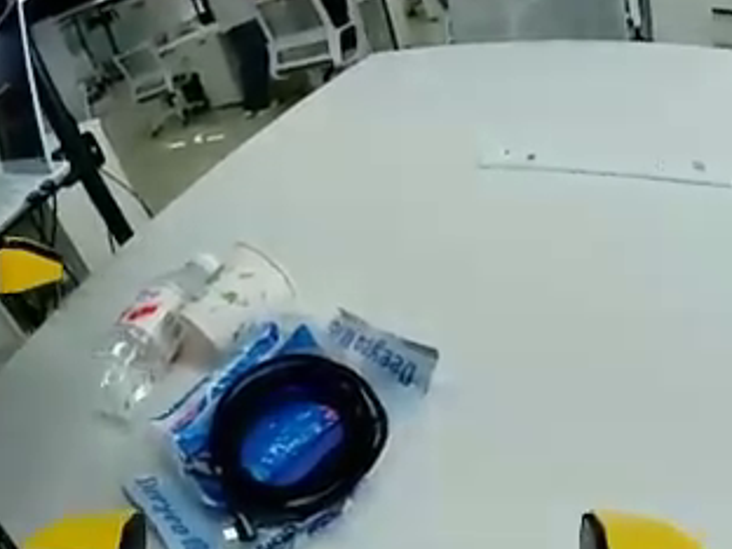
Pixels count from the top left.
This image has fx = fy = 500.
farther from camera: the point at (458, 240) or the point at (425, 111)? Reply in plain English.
My answer is the point at (425, 111).
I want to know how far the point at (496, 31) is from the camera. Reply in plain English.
The depth is 107 cm.
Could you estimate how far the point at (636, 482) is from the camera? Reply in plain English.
About 23 cm.
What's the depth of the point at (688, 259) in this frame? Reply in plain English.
It's about 35 cm away.
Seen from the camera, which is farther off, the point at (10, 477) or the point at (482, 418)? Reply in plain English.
My answer is the point at (10, 477).
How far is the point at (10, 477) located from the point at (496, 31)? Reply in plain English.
roughly 124 cm
